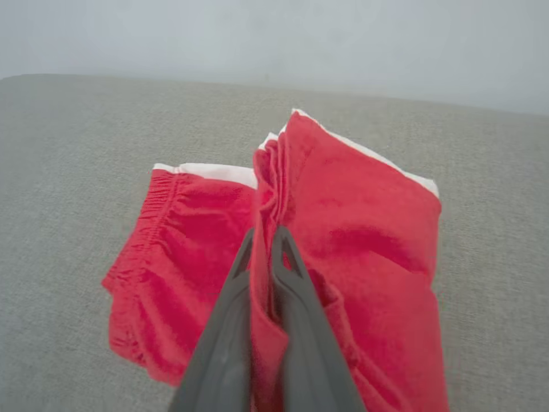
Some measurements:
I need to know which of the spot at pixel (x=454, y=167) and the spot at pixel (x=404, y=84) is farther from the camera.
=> spot at pixel (x=404, y=84)
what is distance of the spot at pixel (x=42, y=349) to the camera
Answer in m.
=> 0.182
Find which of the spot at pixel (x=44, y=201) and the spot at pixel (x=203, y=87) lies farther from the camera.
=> spot at pixel (x=203, y=87)
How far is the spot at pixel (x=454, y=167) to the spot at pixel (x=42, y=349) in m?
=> 0.346
